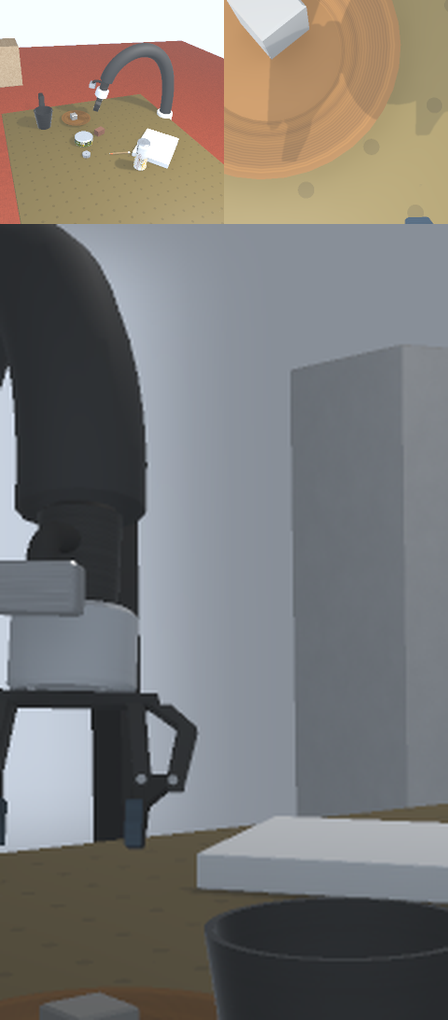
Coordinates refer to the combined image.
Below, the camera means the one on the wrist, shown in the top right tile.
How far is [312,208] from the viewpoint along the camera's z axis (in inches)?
7.04

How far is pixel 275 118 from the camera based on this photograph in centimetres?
18.4

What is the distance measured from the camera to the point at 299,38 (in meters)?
0.193

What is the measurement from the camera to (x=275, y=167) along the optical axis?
0.551 feet

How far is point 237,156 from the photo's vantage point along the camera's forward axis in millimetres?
170

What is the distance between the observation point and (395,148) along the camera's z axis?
18.7cm

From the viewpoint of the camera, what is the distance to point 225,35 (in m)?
0.193

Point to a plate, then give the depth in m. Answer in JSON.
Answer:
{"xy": [233, 75], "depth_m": 0.188}

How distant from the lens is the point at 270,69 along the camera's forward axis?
0.621 ft

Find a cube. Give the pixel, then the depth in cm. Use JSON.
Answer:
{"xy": [270, 12], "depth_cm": 16.5}
